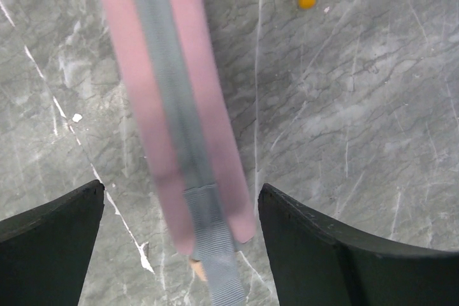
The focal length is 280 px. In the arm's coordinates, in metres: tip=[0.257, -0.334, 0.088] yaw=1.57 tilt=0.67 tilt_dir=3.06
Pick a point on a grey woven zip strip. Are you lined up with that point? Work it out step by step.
Grey woven zip strip: at (214, 245)
Where the gripper would land if lowered vertically: (181, 185)
Gap right in the picture: about 0.020 m
Gap up in the picture: about -0.037 m
Picture right, in the arm's axes = (cos(yaw), sin(yaw)) = (cos(1.57), sin(1.57)) = (0.001, 1.000)
Picture up, in the arm's axes = (-sin(yaw), cos(yaw)) = (-1.000, 0.001)
Move = gap right * picture right + gap up * picture up = 0.020 * (0.001, 1.000) + (-0.037) * (-1.000, 0.001) = (0.037, 0.020) m
Target = tip + move = (0.257, -0.334) + (0.037, 0.020) = (0.294, -0.314) m
Distance to move = sqrt(0.037^2 + 0.020^2) = 0.042 m
Lined up (within 0.02 m)? 0.042 >= 0.02, so no
